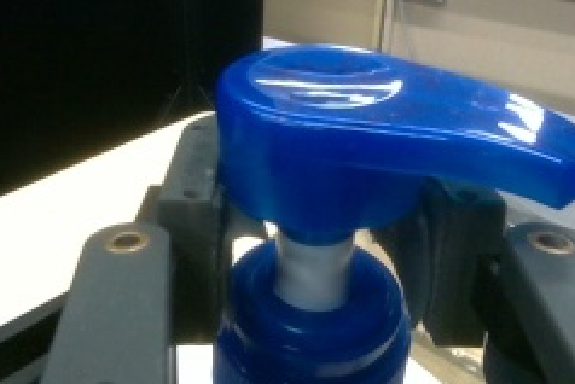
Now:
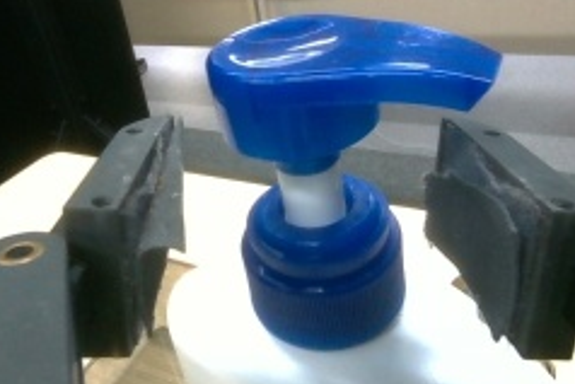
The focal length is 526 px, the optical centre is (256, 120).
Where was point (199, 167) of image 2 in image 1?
hidden
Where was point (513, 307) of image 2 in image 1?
on the gripper
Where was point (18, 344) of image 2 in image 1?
on the gripper
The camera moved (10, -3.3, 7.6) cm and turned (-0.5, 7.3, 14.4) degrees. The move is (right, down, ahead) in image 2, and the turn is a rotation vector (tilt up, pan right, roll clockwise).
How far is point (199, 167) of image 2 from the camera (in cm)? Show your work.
Match in image 1: hidden, so can't triangulate
Depth ≈ 183.0 cm
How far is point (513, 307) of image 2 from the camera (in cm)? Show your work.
Match in image 1: it moves with the camera, so can't triangulate
Depth ≈ 7.6 cm
